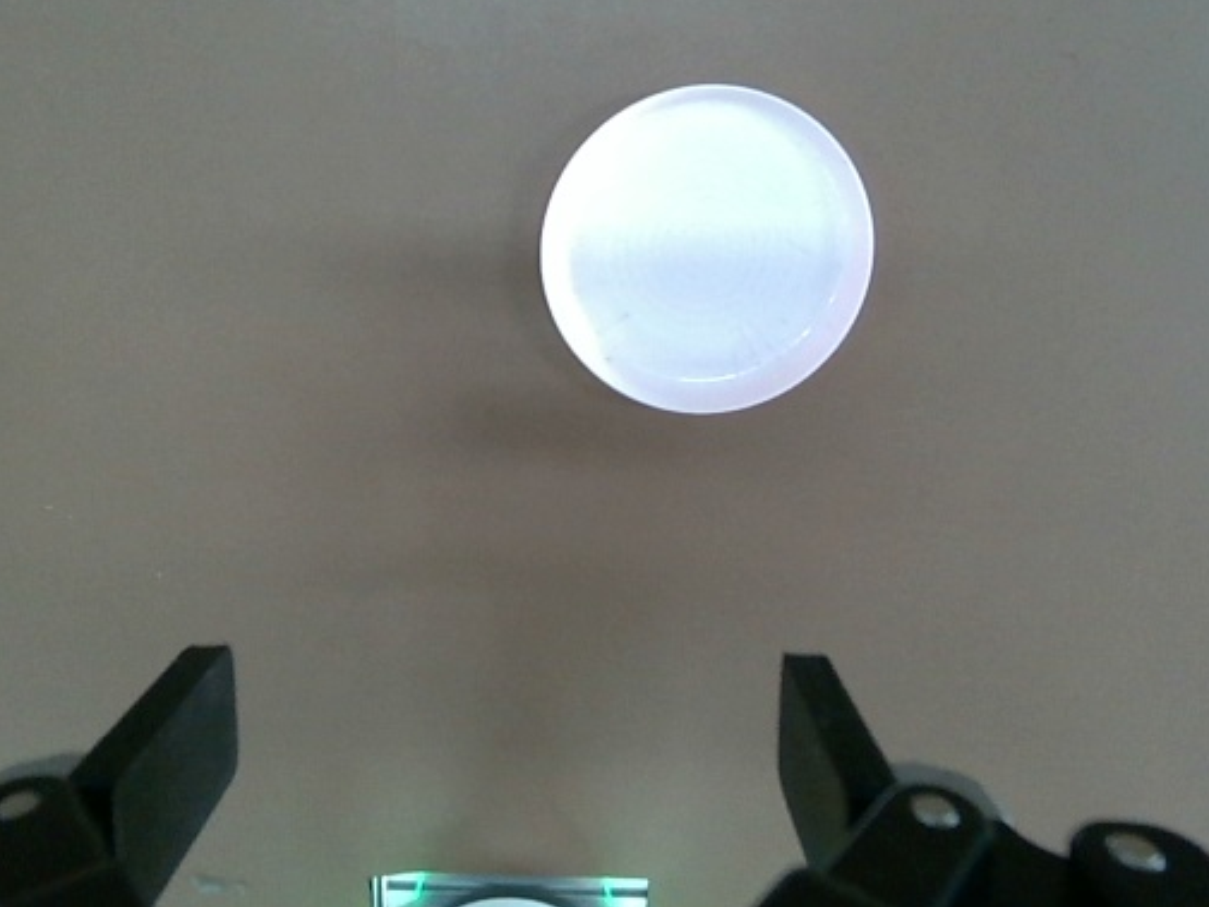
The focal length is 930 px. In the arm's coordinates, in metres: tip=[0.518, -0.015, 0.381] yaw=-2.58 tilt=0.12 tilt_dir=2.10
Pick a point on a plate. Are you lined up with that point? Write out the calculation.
Plate: at (706, 243)
Where the gripper would land: (553, 289)
Offset right in the picture ≈ 0.087 m
Offset up in the picture ≈ 0.023 m
Picture right, in the arm's axes = (cos(yaw), sin(yaw)) = (cos(-2.58), sin(-2.58)) = (-0.846, -0.533)
Picture up, in the arm's axes = (-sin(yaw), cos(yaw)) = (0.533, -0.846)
Move = offset right × picture right + offset up × picture up = 0.087 × (-0.846, -0.533) + 0.023 × (0.533, -0.846) = (-0.061, -0.066) m
Goal = tip + move = (0.518, -0.015) + (-0.061, -0.066) = (0.457, -0.081) m
Distance to move = √((-0.061)² + (-0.066)²) = 0.090 m
Lined up (within 0.02 m)? 0.090 ≥ 0.02, so no
